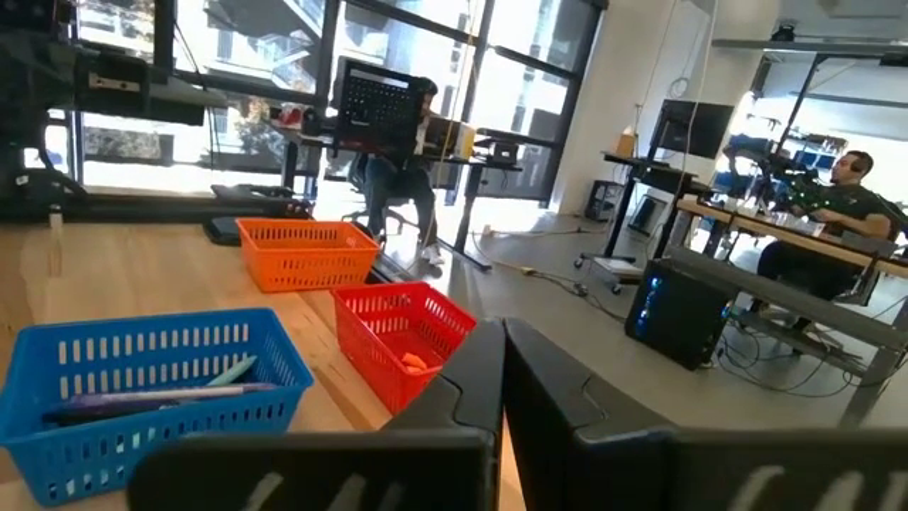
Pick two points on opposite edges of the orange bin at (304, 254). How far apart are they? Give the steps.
True span ~ 15.3 cm
Opposite edges: (243, 255), (375, 255)
Span in the image = 375 - 243 = 132 px
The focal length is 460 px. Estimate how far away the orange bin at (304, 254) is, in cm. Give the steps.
Distance from the camera = focal length * true span / span in the image = 460 * 15.3 / 132 = 53.3 cm
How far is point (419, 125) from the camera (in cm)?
263.5
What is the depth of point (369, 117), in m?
2.425
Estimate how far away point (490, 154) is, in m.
3.304
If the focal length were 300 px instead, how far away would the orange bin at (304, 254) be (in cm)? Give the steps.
Distance from the camera = focal length * true span / span in the image = 300 * 15.3 / 132 = 34.8 cm
